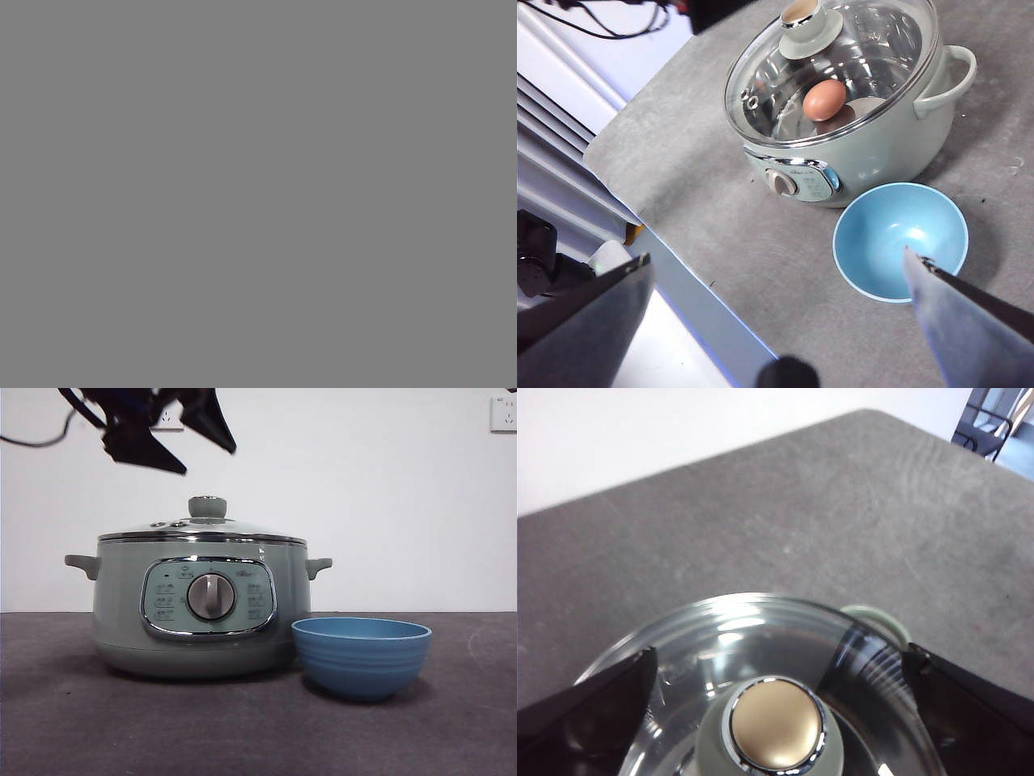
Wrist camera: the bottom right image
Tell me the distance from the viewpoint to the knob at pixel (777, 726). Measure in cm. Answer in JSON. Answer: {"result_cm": 16.1}
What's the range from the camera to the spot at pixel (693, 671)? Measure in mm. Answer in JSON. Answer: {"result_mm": 255}
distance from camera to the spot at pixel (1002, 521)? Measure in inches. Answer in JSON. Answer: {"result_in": 24.6}
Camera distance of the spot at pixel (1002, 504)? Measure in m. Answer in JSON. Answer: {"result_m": 0.661}
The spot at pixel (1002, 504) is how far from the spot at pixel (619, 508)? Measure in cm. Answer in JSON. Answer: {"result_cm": 65.1}
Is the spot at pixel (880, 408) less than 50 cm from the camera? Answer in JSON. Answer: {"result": false}
